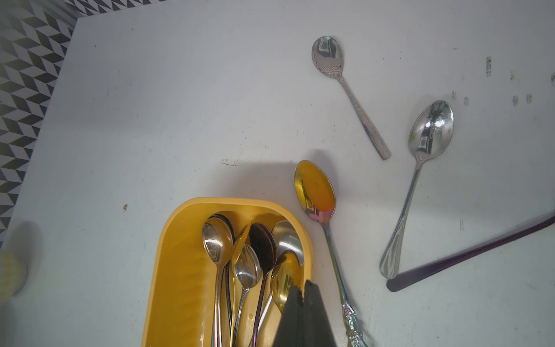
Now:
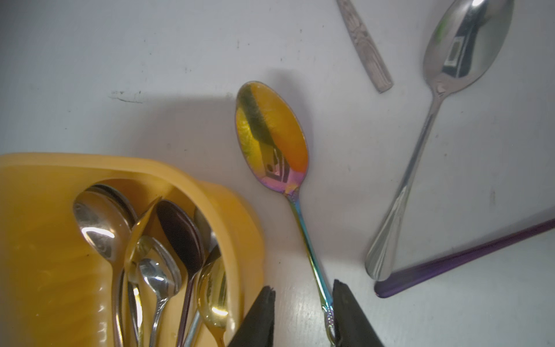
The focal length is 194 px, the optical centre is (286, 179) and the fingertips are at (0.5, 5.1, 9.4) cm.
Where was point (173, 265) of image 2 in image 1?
[256, 265]
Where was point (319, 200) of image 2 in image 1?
[346, 225]
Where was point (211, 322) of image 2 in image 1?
[279, 304]
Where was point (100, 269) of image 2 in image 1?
[206, 268]
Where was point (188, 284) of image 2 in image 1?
[263, 279]
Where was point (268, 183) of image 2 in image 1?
[311, 215]
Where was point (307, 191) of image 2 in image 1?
[337, 220]
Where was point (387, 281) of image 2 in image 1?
[395, 279]
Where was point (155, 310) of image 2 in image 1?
[240, 296]
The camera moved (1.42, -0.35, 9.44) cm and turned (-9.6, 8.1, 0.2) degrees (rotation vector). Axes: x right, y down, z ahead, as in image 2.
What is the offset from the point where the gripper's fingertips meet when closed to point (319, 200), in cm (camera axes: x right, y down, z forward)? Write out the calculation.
Match in image 1: (346, 225)
Lens distortion: small
With the camera's turn undone = (346, 225) rotated by (9.6, -8.1, -0.2) degrees = (316, 191)
Disparity in y = 191 - 200 = -9 px, too small to triangulate
Depth ≈ 13.5 cm
Right of the camera = (x - centre x) · depth / focal length = (319 - 286) · 13.5 / 194 = 2.3 cm
Down from the camera = (y - centre y) · depth / focal length = (200 - 179) · 13.5 / 194 = 1.5 cm
Offset = (right, down, depth) - fingertips = (2.3, 1.5, 13.5) - (0.5, 5.1, 9.4) = (1.8, -3.6, 4.1) cm
Between the fingers? no
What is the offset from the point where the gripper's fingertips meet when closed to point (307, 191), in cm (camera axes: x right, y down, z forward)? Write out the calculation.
Match in image 1: (337, 220)
Lens distortion: small
With the camera's turn undone = (337, 220) rotated by (9.6, -8.1, -0.2) degrees = (308, 186)
Disparity in y = 186 - 191 = -5 px, too small to triangulate
Depth ≈ 13.7 cm
Right of the camera = (x - centre x) · depth / focal length = (307 - 286) · 13.7 / 194 = 1.5 cm
Down from the camera = (y - centre y) · depth / focal length = (191 - 179) · 13.7 / 194 = 0.8 cm
Offset = (right, down, depth) - fingertips = (1.5, 0.8, 13.7) - (0.5, 5.1, 9.4) = (1.0, -4.3, 4.3) cm
Between the fingers? no
